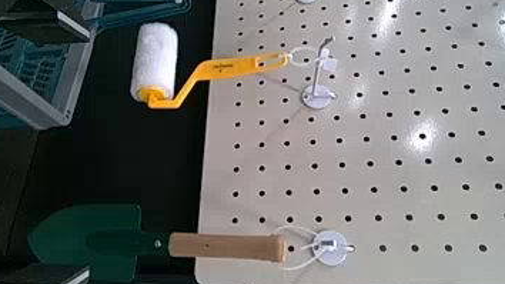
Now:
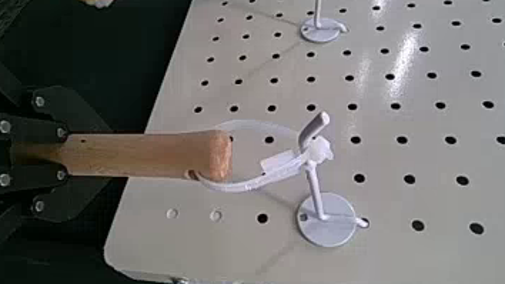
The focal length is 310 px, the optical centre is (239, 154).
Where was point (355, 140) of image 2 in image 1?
[345, 191]
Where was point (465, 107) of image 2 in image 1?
[414, 164]
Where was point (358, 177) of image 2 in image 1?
[347, 218]
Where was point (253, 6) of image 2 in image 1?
[263, 70]
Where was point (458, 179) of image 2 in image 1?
[407, 216]
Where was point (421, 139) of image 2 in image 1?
[386, 189]
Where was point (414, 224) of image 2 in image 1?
[380, 247]
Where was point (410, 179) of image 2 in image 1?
[378, 217]
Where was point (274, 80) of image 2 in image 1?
[287, 143]
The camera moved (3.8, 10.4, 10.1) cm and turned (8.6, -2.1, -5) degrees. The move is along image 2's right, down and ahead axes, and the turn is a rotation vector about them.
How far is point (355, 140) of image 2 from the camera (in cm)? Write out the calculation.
In image 1: (345, 191)
Lens distortion: small
Without the rotation = (345, 191) rotated by (-8.6, 2.1, 5) degrees = (356, 250)
Shift in y = 250 − 140 = 110 px
Pixels from centre = 250 − 154 = 96 px
Depth = (focal length × move down − pixels from centre × move ahead) ÷ shift = (310 × 10.4 − 96 × 10.1) ÷ 110 = (3224 − 969.6) ÷ 110 = 2254.4 ÷ 110 = 20.5 cm
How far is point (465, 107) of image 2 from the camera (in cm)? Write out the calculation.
In image 1: (414, 164)
Lens distortion: small
Without the rotation = (414, 164) rotated by (-8.6, 2.1, 5) degrees = (429, 228)
Shift in y = 228 − 107 = 121 px
Pixels from centre = 228 − 154 = 74 px
Depth = (focal length × move down − pixels from centre × move ahead) ÷ shift = (310 × 10.4 − 74 × 10.1) ÷ 121 = (3224 − 747.4) ÷ 121 = 2476.6 ÷ 121 = 20.5 cm
